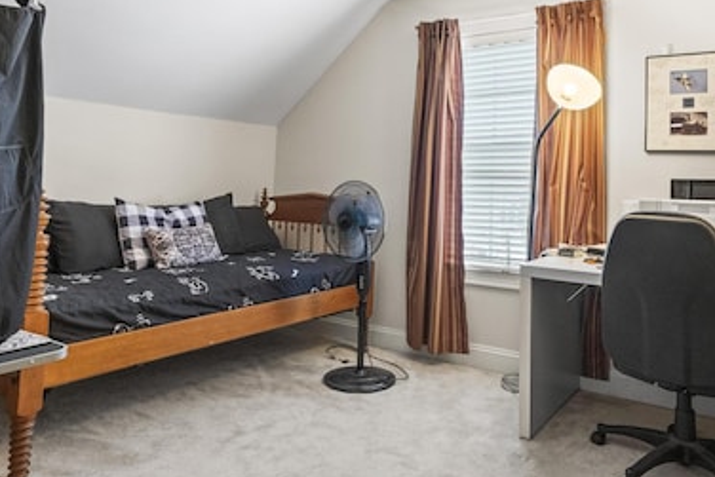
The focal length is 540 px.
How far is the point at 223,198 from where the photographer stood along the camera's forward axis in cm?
401

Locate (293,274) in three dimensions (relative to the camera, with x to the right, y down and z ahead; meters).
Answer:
(-0.36, 0.21, 3.27)

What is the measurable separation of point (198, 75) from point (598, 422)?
10.3 ft

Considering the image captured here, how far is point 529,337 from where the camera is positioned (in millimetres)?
2341

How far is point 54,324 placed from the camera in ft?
7.45

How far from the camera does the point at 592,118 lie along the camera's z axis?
9.27ft

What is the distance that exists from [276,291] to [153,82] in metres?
1.57

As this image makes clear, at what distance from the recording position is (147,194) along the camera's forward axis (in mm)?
3774

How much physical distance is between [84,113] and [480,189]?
2488 mm

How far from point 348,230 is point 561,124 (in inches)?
53.4

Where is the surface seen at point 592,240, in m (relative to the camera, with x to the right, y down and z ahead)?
(1.30, 0.01, 2.85)

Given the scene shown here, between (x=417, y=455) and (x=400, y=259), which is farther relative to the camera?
(x=400, y=259)

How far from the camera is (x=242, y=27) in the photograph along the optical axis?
3.42m

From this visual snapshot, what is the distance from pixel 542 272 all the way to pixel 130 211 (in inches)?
95.0

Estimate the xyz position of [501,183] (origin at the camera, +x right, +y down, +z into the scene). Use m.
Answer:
(0.93, -0.35, 3.33)

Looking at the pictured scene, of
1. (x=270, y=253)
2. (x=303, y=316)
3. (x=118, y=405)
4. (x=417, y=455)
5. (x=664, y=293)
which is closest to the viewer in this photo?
(x=664, y=293)

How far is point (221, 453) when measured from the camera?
90.4 inches

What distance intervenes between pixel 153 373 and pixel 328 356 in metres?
1.03

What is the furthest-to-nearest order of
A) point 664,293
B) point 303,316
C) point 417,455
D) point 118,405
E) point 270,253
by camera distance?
1. point 270,253
2. point 303,316
3. point 118,405
4. point 417,455
5. point 664,293

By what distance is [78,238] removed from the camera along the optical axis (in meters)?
3.09

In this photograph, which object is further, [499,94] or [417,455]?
[499,94]

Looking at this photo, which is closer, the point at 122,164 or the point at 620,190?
the point at 620,190

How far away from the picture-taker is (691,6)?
8.42 ft
